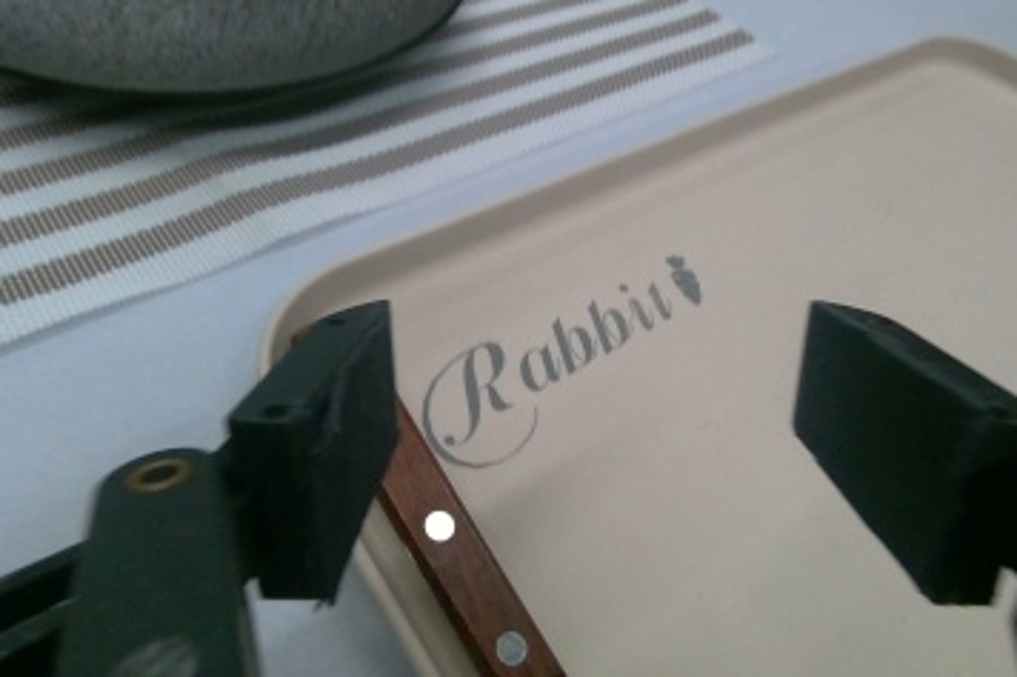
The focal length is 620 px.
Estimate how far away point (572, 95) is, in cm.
25.9
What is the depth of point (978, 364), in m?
0.195
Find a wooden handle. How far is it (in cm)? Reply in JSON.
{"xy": [461, 569], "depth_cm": 12.3}
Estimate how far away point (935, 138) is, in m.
0.273
